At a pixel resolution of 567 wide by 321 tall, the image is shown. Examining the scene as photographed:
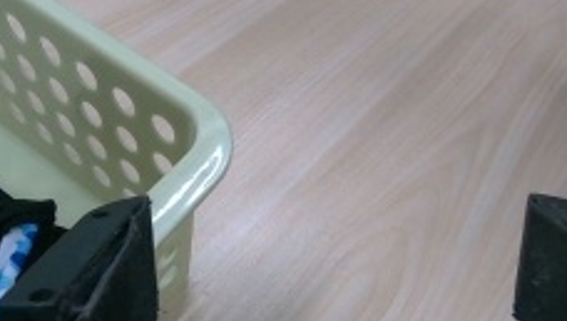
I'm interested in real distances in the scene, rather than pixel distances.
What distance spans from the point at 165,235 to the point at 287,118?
6.12 inches

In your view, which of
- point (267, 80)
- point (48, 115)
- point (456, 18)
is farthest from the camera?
point (456, 18)

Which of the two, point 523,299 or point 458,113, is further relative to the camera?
point 458,113

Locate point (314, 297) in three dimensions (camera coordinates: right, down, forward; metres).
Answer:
(0.012, 0.052, 0.203)

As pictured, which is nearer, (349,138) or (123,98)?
(123,98)

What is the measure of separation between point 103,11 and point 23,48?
121 mm

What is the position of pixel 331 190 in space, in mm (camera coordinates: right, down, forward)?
(21, 13, 236)

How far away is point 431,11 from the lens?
334 mm

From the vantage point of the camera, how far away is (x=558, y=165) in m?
0.266

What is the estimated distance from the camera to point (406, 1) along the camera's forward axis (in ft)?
1.105

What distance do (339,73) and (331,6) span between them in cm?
5.8

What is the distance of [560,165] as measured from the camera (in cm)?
26.6

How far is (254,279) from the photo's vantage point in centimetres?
20.4

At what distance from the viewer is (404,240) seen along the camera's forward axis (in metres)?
0.225

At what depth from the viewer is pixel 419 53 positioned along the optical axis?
1.005ft

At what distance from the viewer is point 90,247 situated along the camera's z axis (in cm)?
7.7

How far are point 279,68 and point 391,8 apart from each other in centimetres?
9.4

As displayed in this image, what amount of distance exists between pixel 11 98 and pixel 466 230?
192 millimetres

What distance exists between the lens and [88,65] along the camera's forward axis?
15.8 centimetres

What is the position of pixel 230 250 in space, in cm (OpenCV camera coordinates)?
(-2.1, 3.5, 21.0)

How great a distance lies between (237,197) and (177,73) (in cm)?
7.9

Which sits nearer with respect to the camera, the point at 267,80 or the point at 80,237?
the point at 80,237

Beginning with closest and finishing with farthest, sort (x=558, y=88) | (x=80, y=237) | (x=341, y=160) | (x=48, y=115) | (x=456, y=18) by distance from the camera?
(x=80, y=237)
(x=48, y=115)
(x=341, y=160)
(x=558, y=88)
(x=456, y=18)
